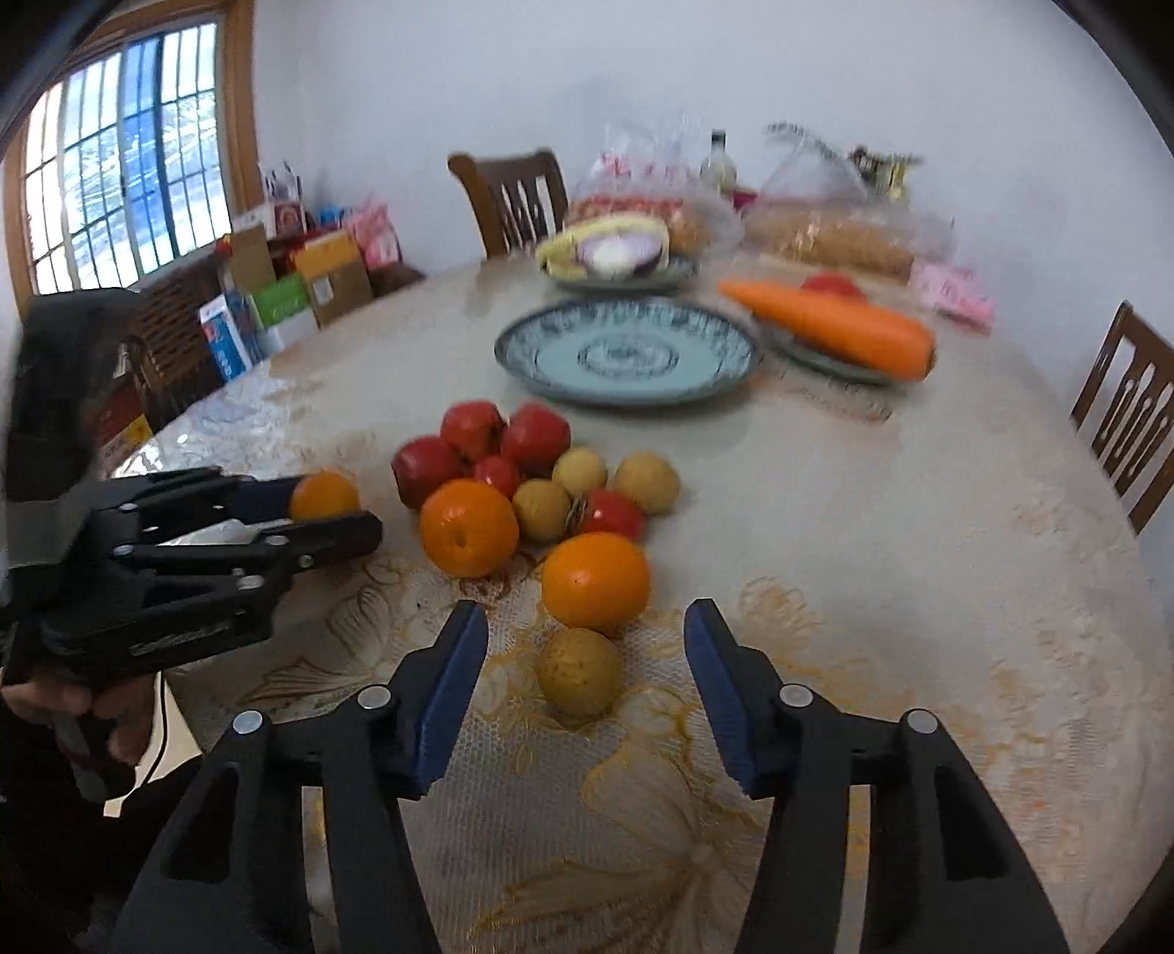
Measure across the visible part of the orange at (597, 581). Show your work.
Real span ≈ 3.5 cm
Opposite edges: (540, 569), (651, 593)
Span in the image = √((651 - 540)² + (593 - 569)²) = 114 px
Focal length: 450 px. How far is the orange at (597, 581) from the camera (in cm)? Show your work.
Depth = focal length · real span / span in the image = 450 · 3.5 / 114 = 13.8 cm
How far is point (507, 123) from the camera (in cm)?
108.4
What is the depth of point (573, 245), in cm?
43.6
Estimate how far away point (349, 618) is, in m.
0.150
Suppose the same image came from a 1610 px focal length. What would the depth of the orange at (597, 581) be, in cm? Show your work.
Depth = focal length · real span / span in the image = 1610 · 3.5 / 114 = 49.4 cm
